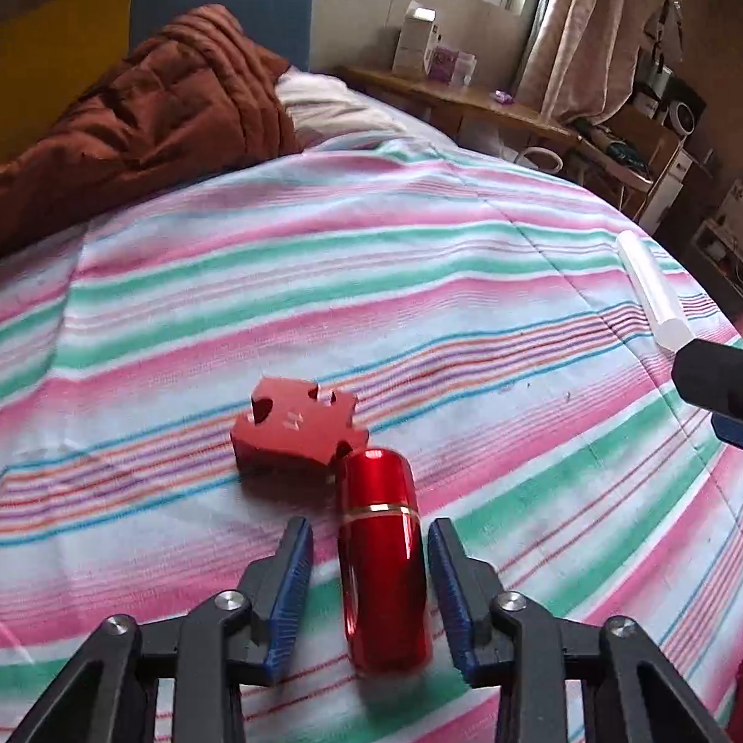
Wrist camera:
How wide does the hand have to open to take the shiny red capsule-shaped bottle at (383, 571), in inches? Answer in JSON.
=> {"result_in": 1.0}
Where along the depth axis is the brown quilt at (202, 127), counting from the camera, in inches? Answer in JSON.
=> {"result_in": 8.4}
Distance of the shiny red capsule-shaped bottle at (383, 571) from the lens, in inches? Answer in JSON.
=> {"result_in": 4.0}
